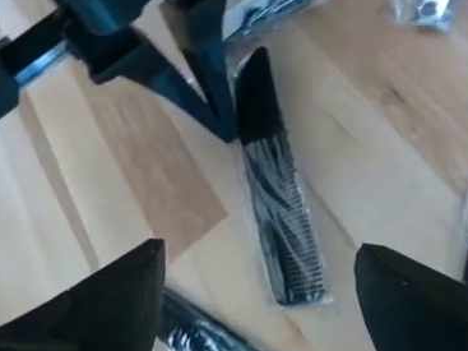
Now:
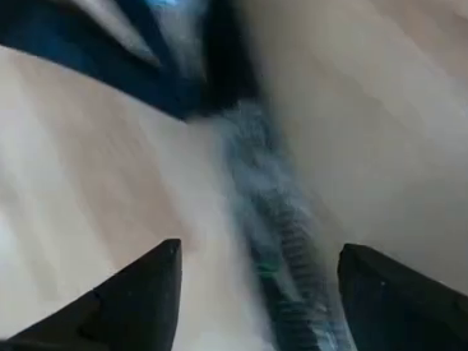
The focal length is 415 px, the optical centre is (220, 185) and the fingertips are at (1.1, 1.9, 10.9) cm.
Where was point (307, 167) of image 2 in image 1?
[308, 173]
